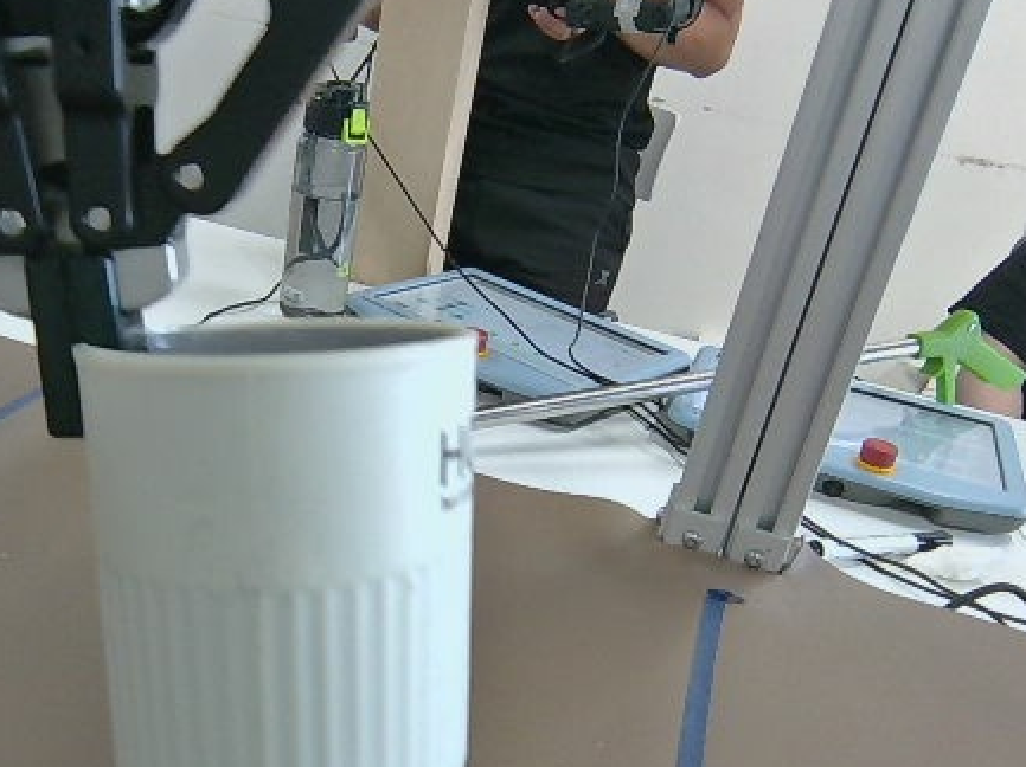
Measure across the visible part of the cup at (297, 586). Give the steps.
Actual span ≈ 6.8 cm
Edges: (103, 602), (471, 573)
Span in the image = √((471 − 103)² + (602 − 573)²) = 369 px
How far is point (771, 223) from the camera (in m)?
0.504
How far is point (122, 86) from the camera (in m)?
0.195
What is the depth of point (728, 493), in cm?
55.8
